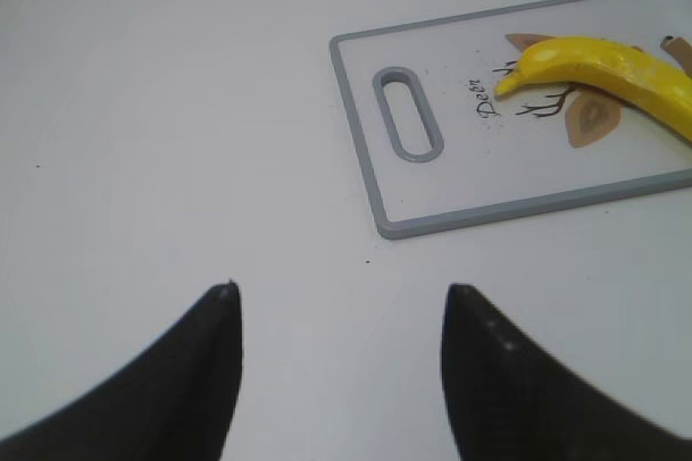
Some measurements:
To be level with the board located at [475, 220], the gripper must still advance 10 inches.
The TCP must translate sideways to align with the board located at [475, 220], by 4 inches to the right.
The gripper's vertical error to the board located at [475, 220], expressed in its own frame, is 4 inches down.
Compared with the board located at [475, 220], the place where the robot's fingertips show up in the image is lower.
